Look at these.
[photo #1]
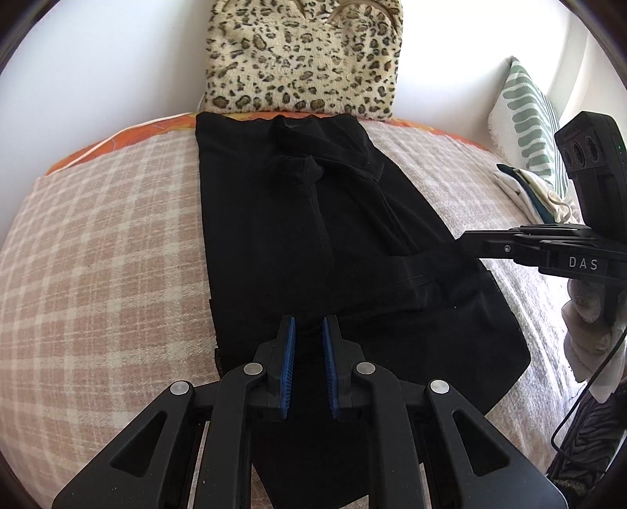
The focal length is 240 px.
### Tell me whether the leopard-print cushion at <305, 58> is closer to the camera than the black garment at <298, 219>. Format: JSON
{"estimate": false}

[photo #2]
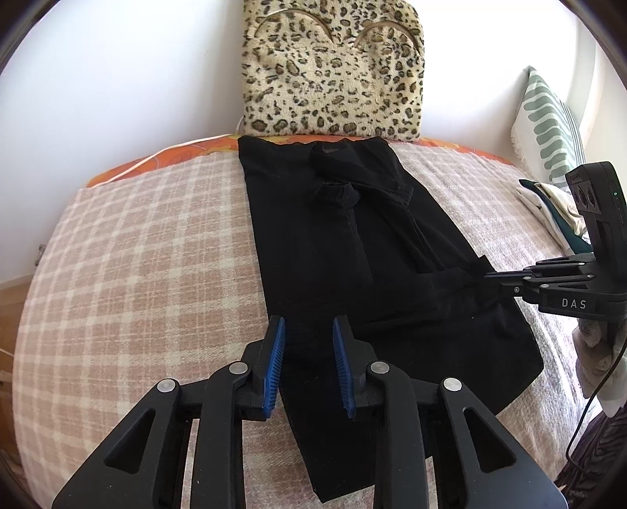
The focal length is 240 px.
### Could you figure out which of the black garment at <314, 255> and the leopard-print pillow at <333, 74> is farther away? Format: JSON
{"estimate": "leopard-print pillow"}

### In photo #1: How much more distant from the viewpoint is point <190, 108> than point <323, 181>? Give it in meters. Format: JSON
{"estimate_m": 0.138}

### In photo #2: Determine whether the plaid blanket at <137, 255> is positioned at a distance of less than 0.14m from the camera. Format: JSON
{"estimate": false}

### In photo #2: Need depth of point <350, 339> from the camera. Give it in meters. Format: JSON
{"estimate_m": 0.096}

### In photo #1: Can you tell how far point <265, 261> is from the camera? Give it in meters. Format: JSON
{"estimate_m": 0.158}

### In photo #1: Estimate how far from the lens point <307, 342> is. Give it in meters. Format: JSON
{"estimate_m": 0.132}

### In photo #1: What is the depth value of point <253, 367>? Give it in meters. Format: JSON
{"estimate_m": 0.076}

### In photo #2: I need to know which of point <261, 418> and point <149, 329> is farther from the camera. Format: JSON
{"estimate": "point <149, 329>"}

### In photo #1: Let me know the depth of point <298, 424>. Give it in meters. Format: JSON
{"estimate_m": 0.104}

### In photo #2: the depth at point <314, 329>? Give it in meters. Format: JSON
{"estimate_m": 0.156}

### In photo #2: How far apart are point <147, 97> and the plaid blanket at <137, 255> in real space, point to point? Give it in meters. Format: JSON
{"estimate_m": 0.375}

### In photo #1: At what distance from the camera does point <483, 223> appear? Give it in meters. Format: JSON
{"estimate_m": 0.255}

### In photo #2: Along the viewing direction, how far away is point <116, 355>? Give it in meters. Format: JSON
{"estimate_m": 0.136}

